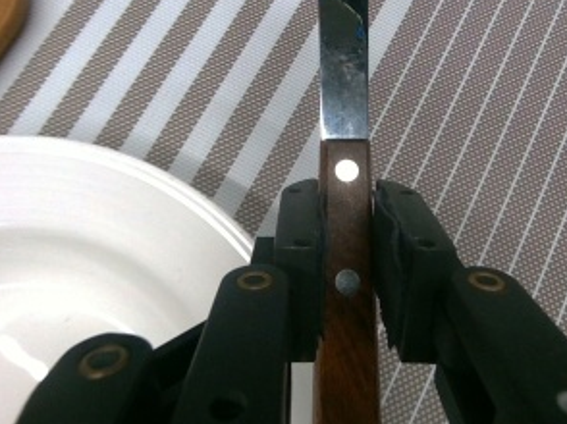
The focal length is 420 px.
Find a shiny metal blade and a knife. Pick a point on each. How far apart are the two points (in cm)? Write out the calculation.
Shiny metal blade: at (340, 114), depth ≈ 9.6 cm
Knife: at (346, 376), depth ≈ 8.6 cm
Difference across the image ≈ 5.6 cm
Depth difference = 9.6 − 8.6 = 1.0 cm
Distance = √(difference across the image² + depth difference²) = √(5.6² + 1.0²) = 5.7 cm
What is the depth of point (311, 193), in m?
0.10
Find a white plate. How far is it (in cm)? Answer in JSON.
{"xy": [68, 249], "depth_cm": 14.6}
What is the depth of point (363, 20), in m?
0.10
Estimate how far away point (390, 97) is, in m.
0.18
